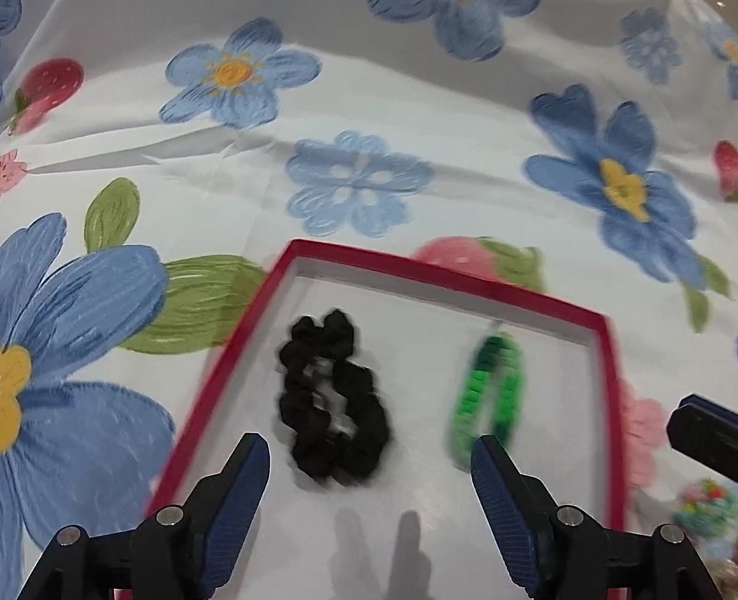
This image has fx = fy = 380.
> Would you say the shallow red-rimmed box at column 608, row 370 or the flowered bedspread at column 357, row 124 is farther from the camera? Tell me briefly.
The flowered bedspread is more distant.
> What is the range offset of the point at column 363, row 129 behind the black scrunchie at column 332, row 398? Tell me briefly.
Roughly 124 millimetres.
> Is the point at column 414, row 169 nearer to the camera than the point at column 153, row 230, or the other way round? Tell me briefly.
It looks like the point at column 153, row 230 is nearer.
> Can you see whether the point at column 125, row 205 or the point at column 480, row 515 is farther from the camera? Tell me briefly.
The point at column 125, row 205 sits farther back.
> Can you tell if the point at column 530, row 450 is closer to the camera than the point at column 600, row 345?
yes
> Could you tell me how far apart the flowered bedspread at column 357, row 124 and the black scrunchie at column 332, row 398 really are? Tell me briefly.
Roughly 236 millimetres.
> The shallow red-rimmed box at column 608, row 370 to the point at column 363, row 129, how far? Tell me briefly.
Roughly 263 millimetres in a straight line.
